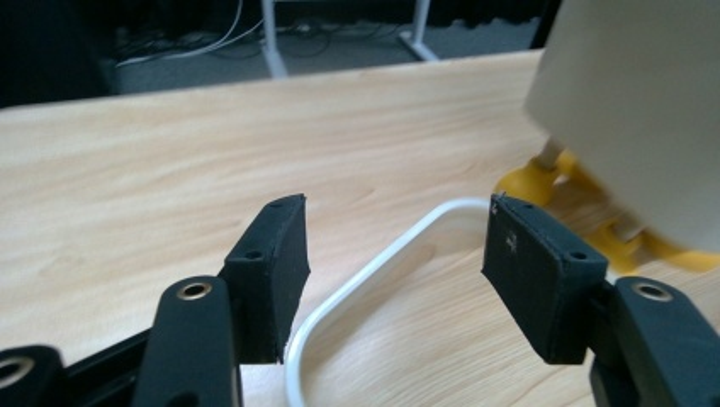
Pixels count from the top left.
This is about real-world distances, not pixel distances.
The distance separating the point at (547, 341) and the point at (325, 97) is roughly 13 in.
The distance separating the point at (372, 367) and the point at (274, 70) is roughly 61 in.
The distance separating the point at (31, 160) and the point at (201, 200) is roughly 5 in.
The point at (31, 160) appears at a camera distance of 10 in.
